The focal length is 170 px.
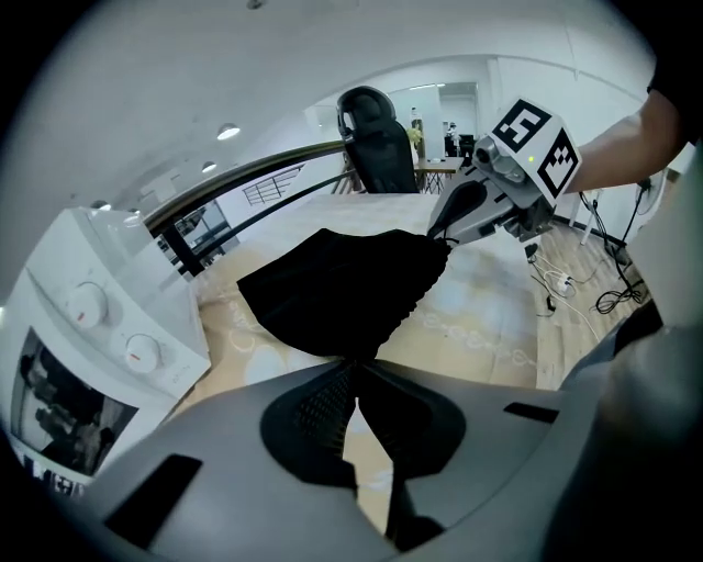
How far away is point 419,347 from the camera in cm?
15.5

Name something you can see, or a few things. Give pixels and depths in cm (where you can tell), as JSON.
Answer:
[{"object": "black fabric", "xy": [330, 291]}, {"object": "black office chair", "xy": [379, 143], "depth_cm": 47.0}]

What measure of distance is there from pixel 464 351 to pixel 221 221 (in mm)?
7906

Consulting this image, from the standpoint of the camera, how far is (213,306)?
28.2 cm

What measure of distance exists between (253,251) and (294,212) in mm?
298

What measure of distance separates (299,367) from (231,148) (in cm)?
698.0

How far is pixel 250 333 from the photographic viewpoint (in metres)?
0.215

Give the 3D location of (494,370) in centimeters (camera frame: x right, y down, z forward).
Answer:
(13.2, 8.5, 11.4)

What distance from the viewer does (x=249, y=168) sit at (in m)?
0.567

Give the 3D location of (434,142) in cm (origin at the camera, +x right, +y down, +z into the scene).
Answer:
(195.4, -330.5, 305.4)

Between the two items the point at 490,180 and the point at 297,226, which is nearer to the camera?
the point at 490,180

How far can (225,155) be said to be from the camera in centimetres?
400.2

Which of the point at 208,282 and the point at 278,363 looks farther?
the point at 208,282

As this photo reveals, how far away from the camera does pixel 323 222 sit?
18.86 inches

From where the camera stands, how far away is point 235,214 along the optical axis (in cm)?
563.6

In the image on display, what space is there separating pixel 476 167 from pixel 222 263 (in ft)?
2.136

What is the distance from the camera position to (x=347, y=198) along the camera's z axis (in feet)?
2.080

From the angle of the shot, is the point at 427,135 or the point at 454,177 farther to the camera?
the point at 427,135
